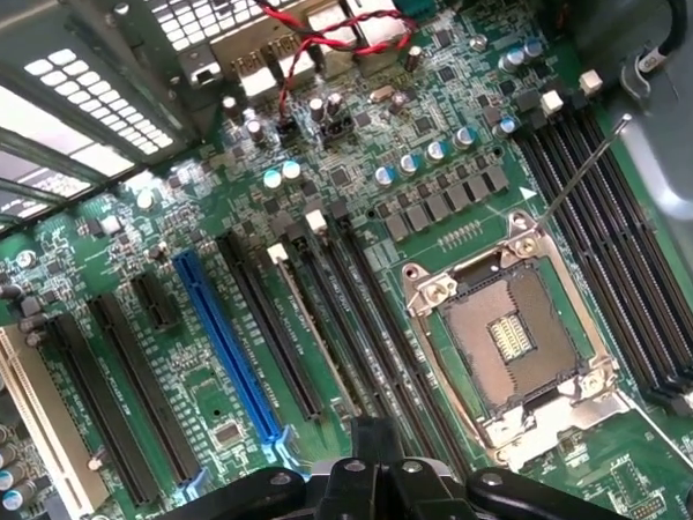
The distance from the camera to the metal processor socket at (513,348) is 21.1 cm.
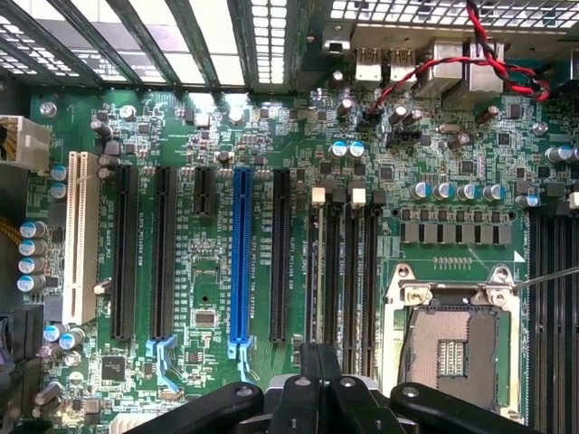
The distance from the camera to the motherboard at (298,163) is 19.5 cm.
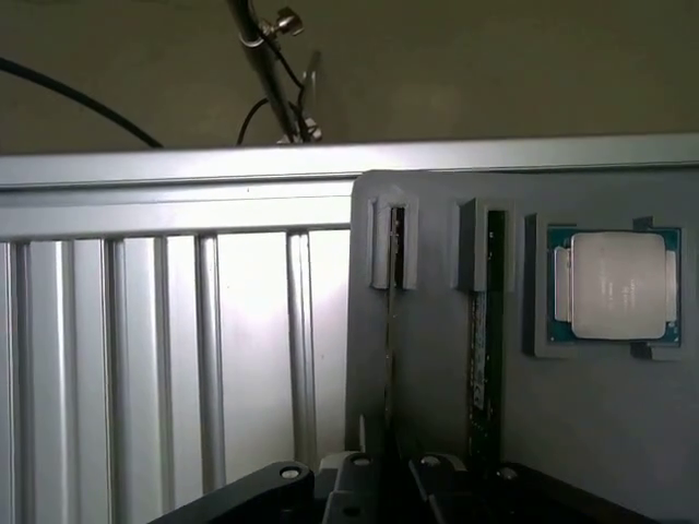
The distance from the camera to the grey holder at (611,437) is 17.9 cm.
